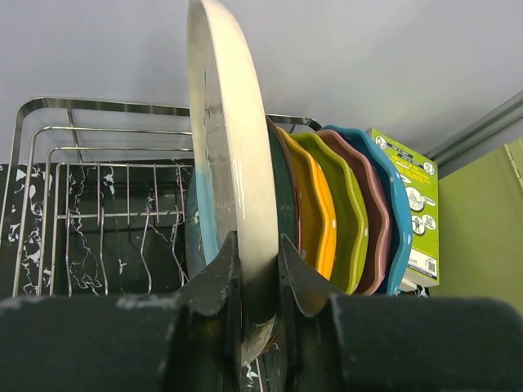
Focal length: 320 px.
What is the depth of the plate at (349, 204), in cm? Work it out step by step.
Physical size ≈ 12.7 cm
Edge pixels: (319, 136), (358, 283)
Apparent size = √((358 - 319)² + (283 - 136)²) = 152 px
Distance from the camera = focal length · physical size / apparent size = 320 · 12.7 / 152 = 26.7 cm
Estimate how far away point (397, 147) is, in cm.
48.2
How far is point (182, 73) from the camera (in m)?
0.291
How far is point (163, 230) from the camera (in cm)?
37.9
